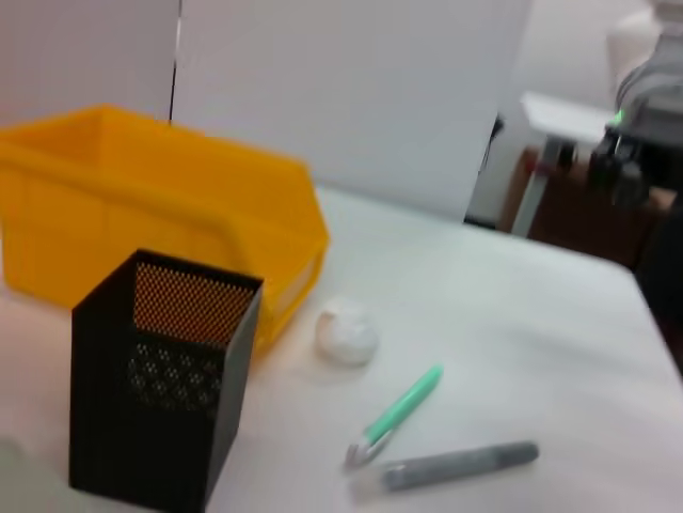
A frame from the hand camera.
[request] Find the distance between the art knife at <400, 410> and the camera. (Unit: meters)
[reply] Roughly 0.448 meters.
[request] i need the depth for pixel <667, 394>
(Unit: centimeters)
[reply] About 57.5 centimeters.
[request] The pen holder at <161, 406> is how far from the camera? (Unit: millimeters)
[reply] About 313 millimeters from the camera.
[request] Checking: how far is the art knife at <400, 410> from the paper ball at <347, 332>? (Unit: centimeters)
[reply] roughly 8.1 centimeters
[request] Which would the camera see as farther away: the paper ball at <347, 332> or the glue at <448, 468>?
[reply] Looks like the paper ball.
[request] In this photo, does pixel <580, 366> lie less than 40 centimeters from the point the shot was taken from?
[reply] nope
